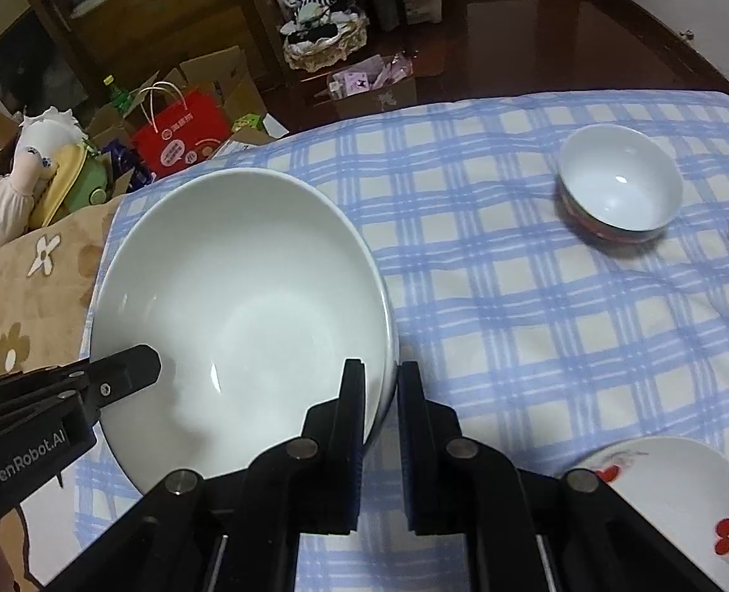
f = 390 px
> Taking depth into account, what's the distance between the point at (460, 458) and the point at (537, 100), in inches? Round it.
16 in
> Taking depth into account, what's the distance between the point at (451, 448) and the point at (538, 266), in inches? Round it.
9 in
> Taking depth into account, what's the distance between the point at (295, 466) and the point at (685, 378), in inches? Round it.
11 in
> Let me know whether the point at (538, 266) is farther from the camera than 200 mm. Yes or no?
Yes
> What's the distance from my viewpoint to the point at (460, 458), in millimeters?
77 mm
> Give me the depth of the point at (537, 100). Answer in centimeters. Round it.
35 cm
